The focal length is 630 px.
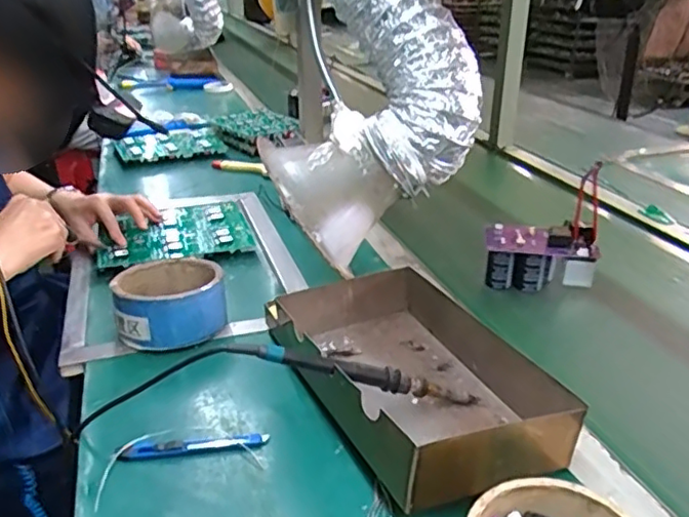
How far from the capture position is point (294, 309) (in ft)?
2.20

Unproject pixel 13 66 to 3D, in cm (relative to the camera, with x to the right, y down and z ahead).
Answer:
(-45.4, -26.4, 85.9)

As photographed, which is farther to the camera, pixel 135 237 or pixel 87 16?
pixel 135 237

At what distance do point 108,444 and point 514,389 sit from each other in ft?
1.23

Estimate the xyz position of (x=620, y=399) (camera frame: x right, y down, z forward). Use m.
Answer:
(0.279, 0.143, 0.633)

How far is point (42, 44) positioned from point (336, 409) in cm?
65.4

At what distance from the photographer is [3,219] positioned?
0.72 metres

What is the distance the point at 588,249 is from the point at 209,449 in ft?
1.68

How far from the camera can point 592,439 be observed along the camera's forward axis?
557mm

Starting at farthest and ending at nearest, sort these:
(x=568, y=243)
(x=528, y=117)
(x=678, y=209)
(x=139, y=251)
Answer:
(x=528, y=117), (x=678, y=209), (x=139, y=251), (x=568, y=243)

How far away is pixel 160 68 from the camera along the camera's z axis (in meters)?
2.59

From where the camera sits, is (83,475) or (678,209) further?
(678,209)

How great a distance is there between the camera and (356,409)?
0.51 meters

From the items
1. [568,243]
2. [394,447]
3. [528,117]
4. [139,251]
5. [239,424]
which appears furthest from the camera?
[528,117]

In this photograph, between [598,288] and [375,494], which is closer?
[375,494]

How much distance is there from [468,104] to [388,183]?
13.3 centimetres

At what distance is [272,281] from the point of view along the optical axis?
33.80 inches

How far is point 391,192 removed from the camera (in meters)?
0.79

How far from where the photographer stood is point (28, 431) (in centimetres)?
85.4

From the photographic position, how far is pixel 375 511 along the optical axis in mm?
490

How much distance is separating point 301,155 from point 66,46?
15.16 inches

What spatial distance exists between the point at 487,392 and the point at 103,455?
0.36 meters

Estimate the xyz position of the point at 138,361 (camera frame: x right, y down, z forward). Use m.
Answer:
(-0.221, 0.111, 0.674)
